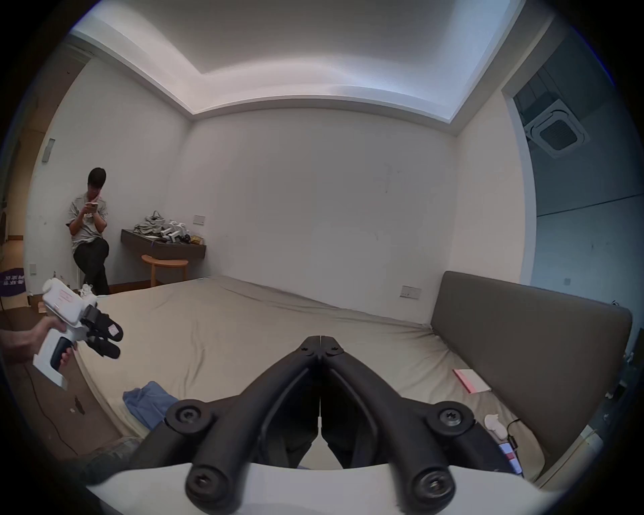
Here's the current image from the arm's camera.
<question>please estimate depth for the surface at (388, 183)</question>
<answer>1.47 meters</answer>
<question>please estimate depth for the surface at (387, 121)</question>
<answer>1.45 meters</answer>
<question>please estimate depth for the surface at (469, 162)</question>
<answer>1.15 meters</answer>
